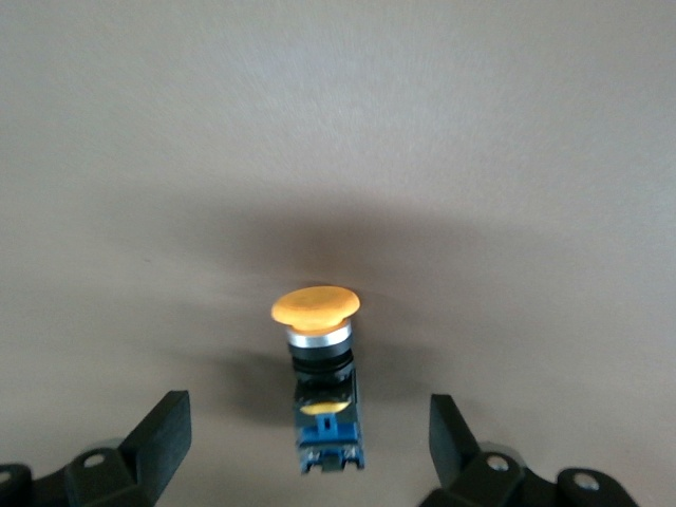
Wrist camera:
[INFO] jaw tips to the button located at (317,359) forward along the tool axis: 0.6 in.
